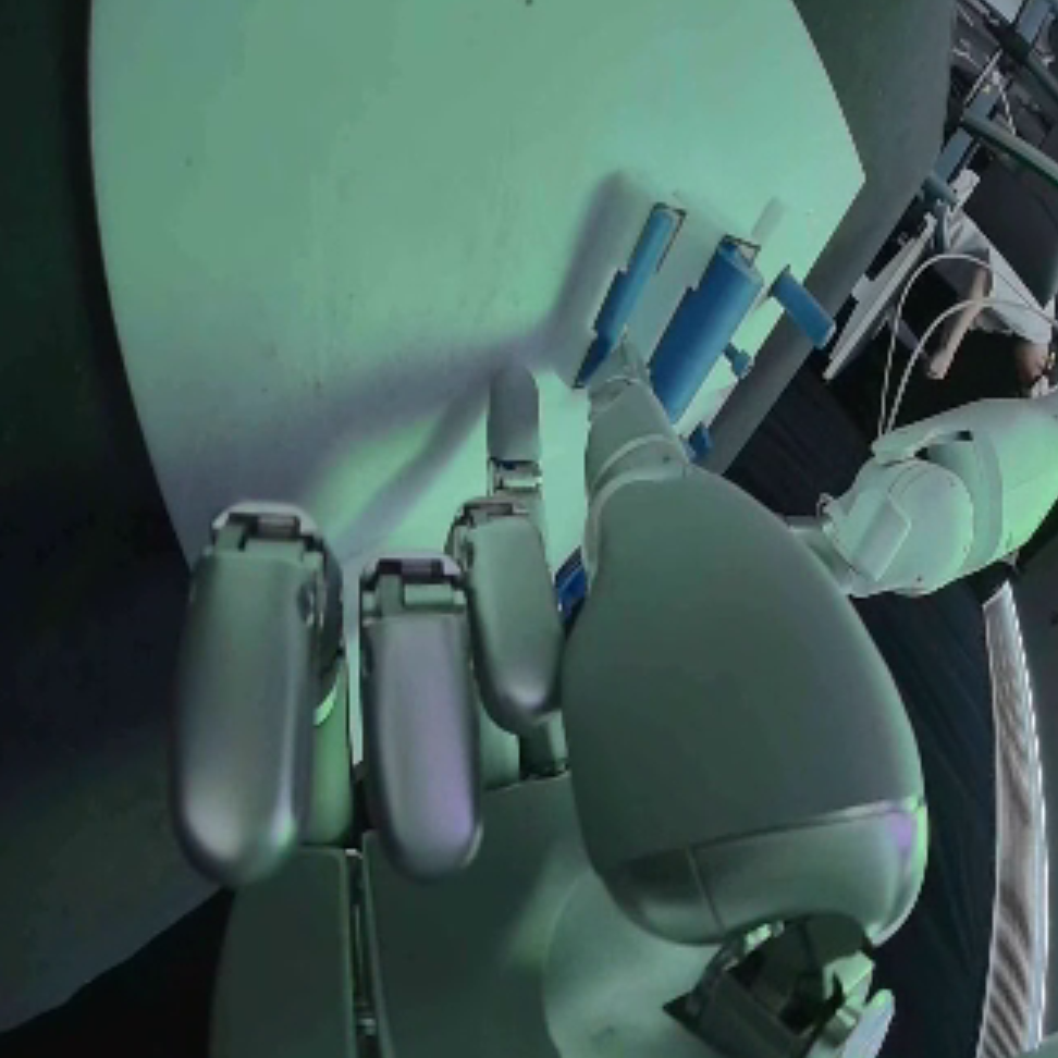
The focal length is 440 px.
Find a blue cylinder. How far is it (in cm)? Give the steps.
Position in the image: (710, 315)
Opposite edges: (677, 312), (727, 344)
Apparent size = √((727 - 677)² + (344 - 312)²) = 59 px
True size ≈ 2.1 cm
Depth = focal length · true size / apparent size = 440 · 2.1 / 59 = 15.7 cm
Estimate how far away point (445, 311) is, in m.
0.096
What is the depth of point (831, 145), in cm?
18.0
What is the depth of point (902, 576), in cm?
28.5
